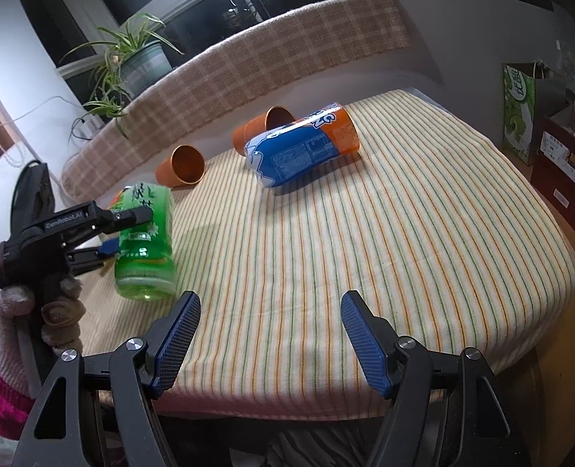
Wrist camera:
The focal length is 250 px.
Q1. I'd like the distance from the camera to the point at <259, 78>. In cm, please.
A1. Its depth is about 38.7 cm.

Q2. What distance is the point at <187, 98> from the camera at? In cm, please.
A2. Depth: 39.8 cm.

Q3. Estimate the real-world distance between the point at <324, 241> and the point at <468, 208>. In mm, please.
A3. Best guess: 138 mm.

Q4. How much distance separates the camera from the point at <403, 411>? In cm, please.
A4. I'd estimate 4.7 cm.

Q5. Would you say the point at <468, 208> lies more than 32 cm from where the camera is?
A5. no

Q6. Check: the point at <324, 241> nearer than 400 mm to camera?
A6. yes

